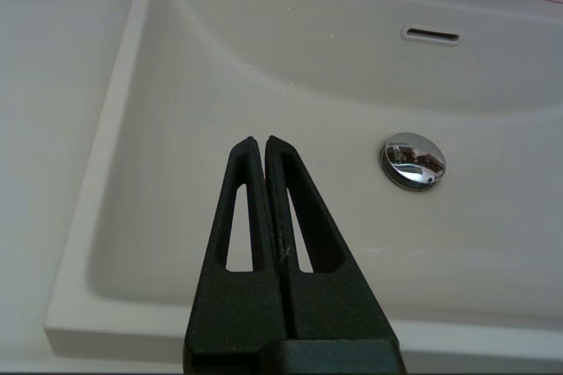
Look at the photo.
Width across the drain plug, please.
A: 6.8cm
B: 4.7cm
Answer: A
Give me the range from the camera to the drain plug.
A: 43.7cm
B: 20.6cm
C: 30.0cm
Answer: A
